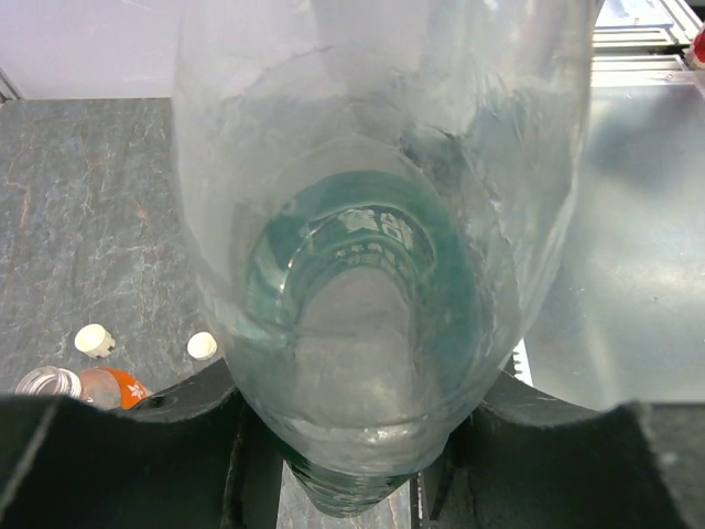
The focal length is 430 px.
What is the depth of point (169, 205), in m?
0.617
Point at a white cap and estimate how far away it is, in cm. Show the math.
Position in the image: (94, 341)
Edge pixels: (81, 329), (107, 355)
Span in the image = sqrt((107 - 81)**2 + (355 - 329)**2) = 37 px
Actual span ~ 4.0 cm
Depth = focal length * actual span / span in the image = 430 * 4.0 / 37 = 46.5 cm
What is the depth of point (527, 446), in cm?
5.1
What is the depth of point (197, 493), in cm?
6.2
